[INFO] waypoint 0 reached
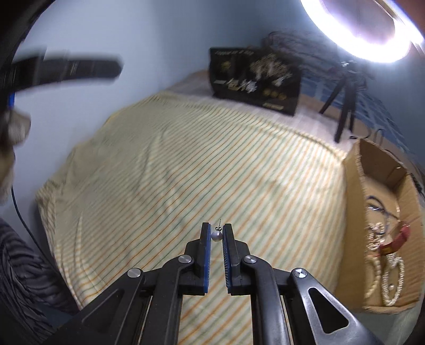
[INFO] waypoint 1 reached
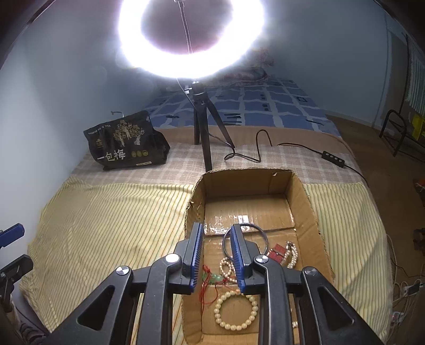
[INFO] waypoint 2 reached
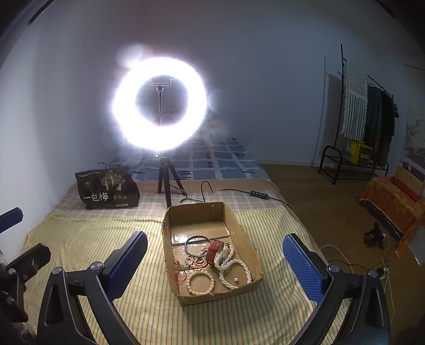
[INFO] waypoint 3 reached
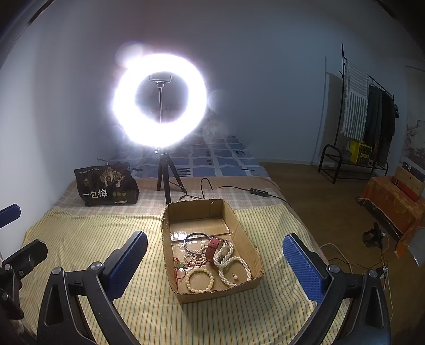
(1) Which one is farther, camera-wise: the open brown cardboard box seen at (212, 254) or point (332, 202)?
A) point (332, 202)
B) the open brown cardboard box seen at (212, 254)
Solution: A
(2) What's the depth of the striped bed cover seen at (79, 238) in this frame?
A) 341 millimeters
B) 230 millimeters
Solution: A
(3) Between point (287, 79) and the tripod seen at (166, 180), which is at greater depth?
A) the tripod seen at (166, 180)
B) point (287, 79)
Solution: B
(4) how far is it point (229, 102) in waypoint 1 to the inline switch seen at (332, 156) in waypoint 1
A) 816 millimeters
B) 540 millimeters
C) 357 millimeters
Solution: B
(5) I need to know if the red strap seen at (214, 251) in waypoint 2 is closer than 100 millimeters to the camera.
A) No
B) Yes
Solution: A
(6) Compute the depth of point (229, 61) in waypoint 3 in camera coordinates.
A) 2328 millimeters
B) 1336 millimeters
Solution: B
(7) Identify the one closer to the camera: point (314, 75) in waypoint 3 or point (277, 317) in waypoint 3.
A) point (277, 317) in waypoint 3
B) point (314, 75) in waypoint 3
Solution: A
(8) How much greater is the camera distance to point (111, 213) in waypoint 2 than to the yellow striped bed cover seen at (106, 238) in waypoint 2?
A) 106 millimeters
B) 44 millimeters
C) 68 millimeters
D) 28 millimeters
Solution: A
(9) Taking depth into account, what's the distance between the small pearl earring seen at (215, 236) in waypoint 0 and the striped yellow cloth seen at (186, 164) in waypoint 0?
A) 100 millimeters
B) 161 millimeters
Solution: B
